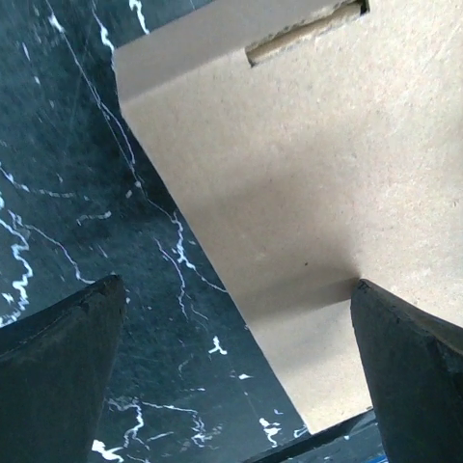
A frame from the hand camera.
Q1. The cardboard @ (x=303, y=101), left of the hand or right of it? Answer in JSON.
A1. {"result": "right"}

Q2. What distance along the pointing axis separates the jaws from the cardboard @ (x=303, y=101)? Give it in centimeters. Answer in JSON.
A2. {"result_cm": 0.9}

